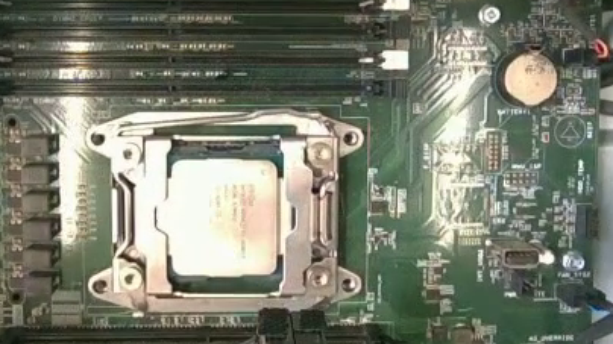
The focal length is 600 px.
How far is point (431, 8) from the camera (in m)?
0.227
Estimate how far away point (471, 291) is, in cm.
23.3
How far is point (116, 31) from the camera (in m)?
0.222
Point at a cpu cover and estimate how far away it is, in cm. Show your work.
Position in the image: (316, 222)
Opposite edges: (111, 212), (337, 212)
Size in pixels = 337 − 111 = 226 px
Actual size ≈ 8.3 cm
Distance = focal length × actual size ÷ size in pixels = 600 × 8.3 ÷ 226 = 22.0 cm
